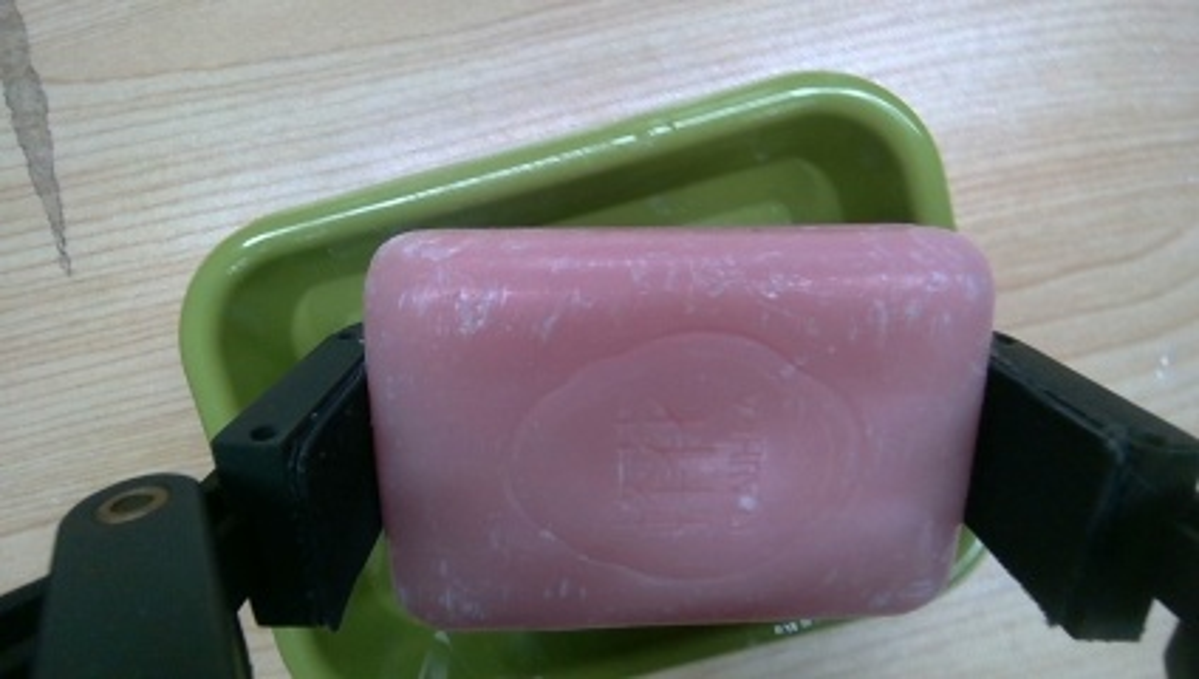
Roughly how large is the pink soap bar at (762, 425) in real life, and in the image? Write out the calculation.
Physical span ≈ 7.1 cm
Endpoints: (378, 429), (974, 424)
Span in pixels = √((974 - 378)² + (429 - 424)²) = 596 px
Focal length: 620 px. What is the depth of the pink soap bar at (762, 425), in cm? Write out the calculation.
Distance from the camera = focal length × physical span / span in pixels = 620 × 7.1 / 596 = 7.4 cm
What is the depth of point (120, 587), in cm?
5.2
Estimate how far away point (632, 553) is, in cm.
7.4
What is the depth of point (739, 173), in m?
0.117
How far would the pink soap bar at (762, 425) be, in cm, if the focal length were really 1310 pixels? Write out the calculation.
Distance from the camera = focal length × physical span / span in pixels = 1310 × 7.1 / 596 = 15.6 cm
